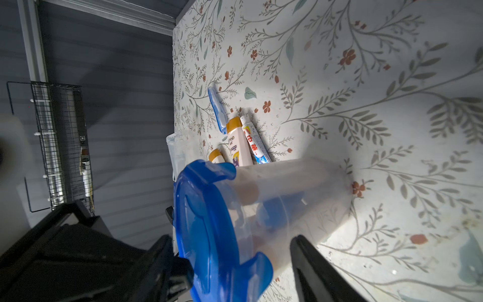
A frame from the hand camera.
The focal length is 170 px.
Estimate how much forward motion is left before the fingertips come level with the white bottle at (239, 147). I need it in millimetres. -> 179mm.
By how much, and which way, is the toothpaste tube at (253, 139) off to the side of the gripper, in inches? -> Best guess: 1.1in to the right.
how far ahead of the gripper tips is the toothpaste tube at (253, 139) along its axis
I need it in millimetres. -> Approximately 170mm.
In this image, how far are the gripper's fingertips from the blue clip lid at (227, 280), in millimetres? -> Approximately 20mm.
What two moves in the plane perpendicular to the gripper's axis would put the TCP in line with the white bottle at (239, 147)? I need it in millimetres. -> It's 6mm to the right and 31mm down in the gripper's frame.
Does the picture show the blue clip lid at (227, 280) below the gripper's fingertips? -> Yes.
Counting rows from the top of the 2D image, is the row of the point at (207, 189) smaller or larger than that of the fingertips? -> The row number is smaller for the point at (207, 189).
